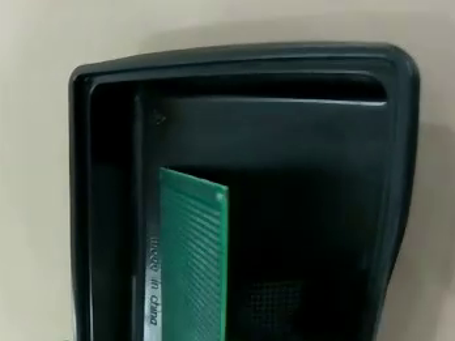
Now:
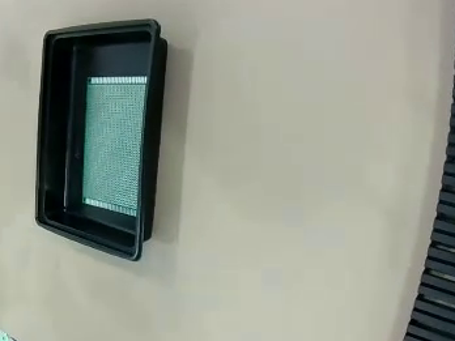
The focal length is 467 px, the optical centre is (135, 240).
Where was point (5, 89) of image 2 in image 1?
[5, 167]
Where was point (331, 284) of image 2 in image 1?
out of view
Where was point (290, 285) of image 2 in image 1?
out of view
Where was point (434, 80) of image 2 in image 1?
out of view
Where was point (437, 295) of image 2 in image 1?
out of view
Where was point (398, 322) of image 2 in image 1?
out of view
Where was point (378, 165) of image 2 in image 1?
out of view
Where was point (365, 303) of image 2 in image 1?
out of view
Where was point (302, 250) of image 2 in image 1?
out of view
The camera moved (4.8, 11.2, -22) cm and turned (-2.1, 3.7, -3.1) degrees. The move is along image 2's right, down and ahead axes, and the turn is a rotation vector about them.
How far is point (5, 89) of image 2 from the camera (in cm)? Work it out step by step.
Same point in image 1: (5, 167)
Lens distortion: too large to triangulate
Estimated depth ≈ 51.7 cm
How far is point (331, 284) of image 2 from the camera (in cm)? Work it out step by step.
Same point in image 1: out of view, so can't triangulate
Estimated depth ≈ 29.2 cm
